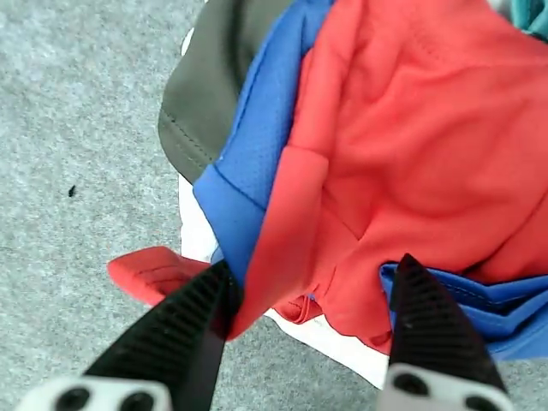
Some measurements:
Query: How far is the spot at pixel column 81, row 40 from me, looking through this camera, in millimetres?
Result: 173 millimetres.
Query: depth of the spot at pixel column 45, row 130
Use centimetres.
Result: 18.8 centimetres.
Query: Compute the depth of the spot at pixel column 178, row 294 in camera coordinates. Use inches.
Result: 4.1 inches.
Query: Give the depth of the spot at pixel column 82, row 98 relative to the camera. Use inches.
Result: 7.2 inches.
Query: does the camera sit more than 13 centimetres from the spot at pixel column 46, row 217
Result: Yes.
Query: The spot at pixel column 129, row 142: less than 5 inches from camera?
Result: No.
